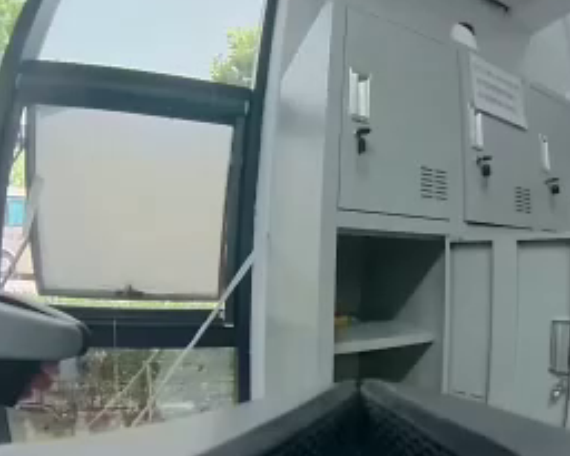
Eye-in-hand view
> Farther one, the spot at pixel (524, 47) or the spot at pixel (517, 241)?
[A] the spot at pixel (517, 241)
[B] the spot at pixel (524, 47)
B
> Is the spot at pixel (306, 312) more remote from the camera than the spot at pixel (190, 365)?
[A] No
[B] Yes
A
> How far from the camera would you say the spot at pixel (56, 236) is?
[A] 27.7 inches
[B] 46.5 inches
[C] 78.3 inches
B
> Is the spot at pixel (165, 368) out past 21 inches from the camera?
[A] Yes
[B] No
A
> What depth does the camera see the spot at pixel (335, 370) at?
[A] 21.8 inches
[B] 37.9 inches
B
